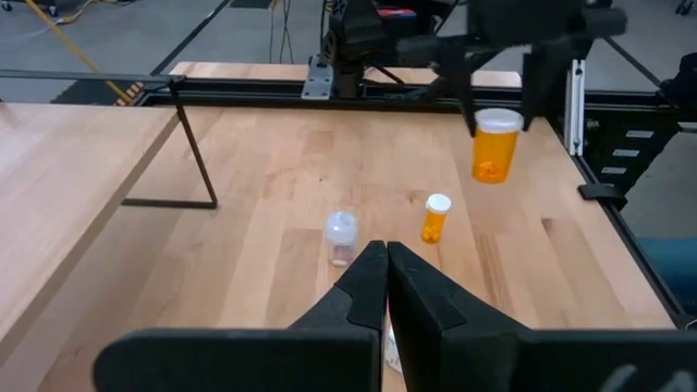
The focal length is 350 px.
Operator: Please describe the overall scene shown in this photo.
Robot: The photo shows a light wooden work surface with a dark frame around its edges, viewed from a camera near a black gripper. A few small bottles with white caps are present, and one of the orange ones is held up by another dark robotic gripper. Cables, a grey floor and a dark set of drawers are visible in the background.
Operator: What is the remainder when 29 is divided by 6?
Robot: The remainder is 5.
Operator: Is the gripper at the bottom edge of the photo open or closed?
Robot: It appears closed.
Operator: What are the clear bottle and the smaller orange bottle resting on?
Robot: They are resting on the light wooden work surface.
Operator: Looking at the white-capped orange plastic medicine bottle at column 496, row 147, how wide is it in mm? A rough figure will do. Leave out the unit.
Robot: 39
